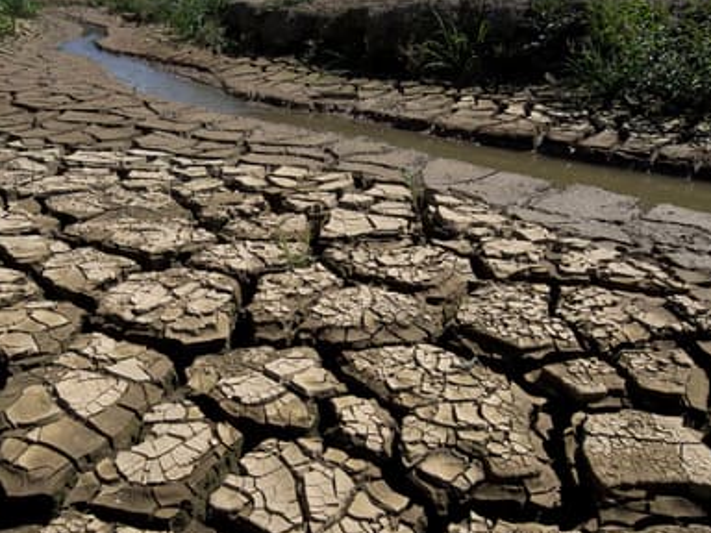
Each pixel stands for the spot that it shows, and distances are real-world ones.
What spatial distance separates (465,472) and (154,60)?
7.23m

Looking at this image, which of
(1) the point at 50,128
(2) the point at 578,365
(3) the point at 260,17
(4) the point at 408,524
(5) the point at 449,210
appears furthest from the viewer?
(3) the point at 260,17

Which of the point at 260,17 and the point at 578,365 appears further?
the point at 260,17

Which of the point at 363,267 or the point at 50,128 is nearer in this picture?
the point at 363,267

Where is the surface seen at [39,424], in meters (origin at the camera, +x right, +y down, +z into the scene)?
(-0.66, 0.33, 1.45)

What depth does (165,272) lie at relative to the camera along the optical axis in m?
2.13

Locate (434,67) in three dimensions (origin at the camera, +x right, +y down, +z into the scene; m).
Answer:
(0.61, -1.61, 6.04)

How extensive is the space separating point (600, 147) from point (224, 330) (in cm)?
301

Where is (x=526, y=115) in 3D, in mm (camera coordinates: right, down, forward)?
(1066, -958, 4812)

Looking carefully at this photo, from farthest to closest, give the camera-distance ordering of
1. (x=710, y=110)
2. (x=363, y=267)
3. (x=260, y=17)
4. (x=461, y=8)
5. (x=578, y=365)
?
(x=260, y=17) → (x=461, y=8) → (x=710, y=110) → (x=363, y=267) → (x=578, y=365)

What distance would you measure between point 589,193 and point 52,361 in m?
2.42

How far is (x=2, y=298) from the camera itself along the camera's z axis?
1.91 metres

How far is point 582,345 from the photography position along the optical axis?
6.34 ft

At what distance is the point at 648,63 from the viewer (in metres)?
4.97

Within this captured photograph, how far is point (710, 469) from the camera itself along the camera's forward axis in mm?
1527

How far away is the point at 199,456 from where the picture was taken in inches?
55.9

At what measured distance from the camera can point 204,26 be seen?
27.4 ft

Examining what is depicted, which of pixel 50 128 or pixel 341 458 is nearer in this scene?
pixel 341 458

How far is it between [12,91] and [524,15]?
390 centimetres

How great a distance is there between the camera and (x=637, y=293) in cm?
226

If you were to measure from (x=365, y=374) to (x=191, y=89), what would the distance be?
5051mm

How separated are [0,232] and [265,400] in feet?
4.26

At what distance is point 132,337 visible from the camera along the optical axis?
1.79 m
